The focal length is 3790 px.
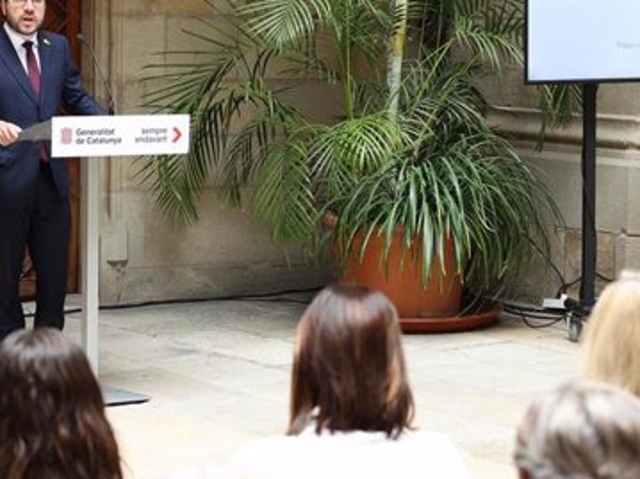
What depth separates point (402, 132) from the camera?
17.6m

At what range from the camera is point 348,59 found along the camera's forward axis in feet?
59.6

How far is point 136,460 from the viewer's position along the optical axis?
508 inches

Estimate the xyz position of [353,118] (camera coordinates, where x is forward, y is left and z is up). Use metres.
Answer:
(17.90, -0.16, 0.57)

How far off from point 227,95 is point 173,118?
14.2 ft

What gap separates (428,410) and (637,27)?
9.42 feet

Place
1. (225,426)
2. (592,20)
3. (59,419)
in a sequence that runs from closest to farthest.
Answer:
(59,419), (225,426), (592,20)

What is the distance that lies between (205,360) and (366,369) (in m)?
9.41

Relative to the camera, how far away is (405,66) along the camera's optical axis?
18.8 metres

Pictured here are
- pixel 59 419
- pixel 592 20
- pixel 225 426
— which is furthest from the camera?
pixel 592 20

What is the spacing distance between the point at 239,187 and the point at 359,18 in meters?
1.73

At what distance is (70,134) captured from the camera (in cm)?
1369

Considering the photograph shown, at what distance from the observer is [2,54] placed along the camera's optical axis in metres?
15.3

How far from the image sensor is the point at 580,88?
18.2m

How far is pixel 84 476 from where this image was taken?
260 inches

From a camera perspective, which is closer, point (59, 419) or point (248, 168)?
point (59, 419)

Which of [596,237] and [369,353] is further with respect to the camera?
[596,237]

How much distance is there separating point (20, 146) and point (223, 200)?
4496 mm

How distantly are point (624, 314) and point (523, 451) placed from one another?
7.35 feet

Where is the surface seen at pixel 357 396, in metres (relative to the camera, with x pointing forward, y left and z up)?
(7.16, -0.07, -0.30)

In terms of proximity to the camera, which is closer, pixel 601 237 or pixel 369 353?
pixel 369 353

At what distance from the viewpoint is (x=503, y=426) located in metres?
14.1

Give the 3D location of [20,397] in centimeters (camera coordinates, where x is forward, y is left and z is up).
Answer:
(664, 52, -28)
